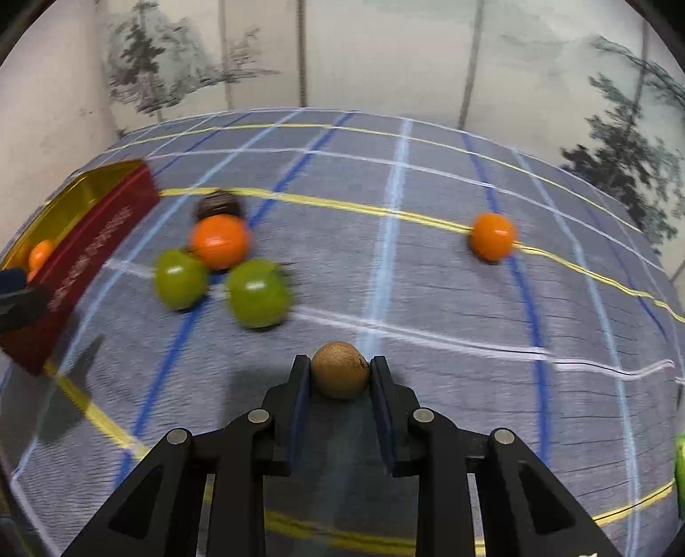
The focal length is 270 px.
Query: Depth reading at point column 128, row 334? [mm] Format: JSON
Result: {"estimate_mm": 135}
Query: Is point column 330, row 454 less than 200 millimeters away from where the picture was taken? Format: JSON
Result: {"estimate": true}
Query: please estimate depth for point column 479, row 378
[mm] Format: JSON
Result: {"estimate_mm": 125}
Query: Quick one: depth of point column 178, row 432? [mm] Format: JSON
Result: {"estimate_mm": 60}
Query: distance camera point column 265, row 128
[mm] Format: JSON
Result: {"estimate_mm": 379}
